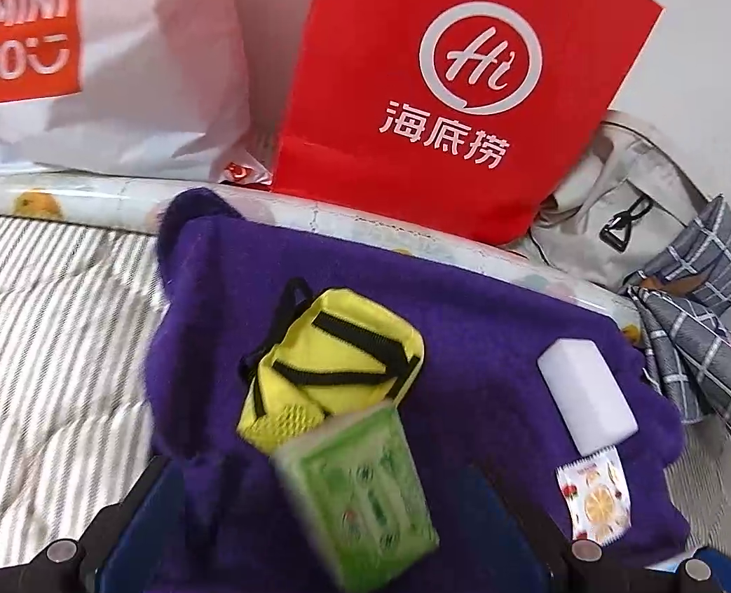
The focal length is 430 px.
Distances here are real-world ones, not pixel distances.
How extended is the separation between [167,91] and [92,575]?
245 mm

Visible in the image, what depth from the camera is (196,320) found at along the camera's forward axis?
0.200m

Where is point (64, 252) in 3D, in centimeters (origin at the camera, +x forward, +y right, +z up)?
(23.2, -19.4, 3.5)

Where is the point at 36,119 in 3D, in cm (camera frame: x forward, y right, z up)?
(18.5, -18.9, 11.4)

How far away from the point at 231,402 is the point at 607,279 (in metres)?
0.367

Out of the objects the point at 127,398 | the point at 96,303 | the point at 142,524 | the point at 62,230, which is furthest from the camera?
the point at 62,230

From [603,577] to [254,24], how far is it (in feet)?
1.155

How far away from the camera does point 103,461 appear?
16.7 cm

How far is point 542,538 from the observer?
2.93 inches

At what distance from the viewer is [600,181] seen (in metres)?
0.350

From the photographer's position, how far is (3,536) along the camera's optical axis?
4.78 inches

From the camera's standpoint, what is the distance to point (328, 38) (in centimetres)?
24.0

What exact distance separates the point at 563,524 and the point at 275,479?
0.183m

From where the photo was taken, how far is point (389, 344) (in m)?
0.230

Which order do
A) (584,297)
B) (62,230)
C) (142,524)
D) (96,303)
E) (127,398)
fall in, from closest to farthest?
(142,524), (127,398), (96,303), (62,230), (584,297)

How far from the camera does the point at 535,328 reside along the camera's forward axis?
12.12 inches

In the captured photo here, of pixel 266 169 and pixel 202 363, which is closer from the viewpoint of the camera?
pixel 202 363

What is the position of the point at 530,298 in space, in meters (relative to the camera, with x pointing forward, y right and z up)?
(0.302, 0.122, 0.001)

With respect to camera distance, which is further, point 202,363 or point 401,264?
point 401,264

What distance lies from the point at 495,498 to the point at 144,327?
206 mm

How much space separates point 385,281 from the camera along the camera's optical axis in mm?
272

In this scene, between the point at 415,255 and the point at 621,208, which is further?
the point at 621,208

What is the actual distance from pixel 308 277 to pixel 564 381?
0.189 metres
